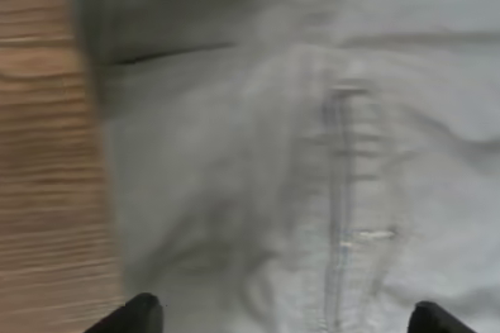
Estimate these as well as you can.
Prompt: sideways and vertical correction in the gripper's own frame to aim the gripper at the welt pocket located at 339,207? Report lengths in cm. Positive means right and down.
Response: [2.7, 3.7]

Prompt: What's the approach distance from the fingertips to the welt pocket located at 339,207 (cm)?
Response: 11.0

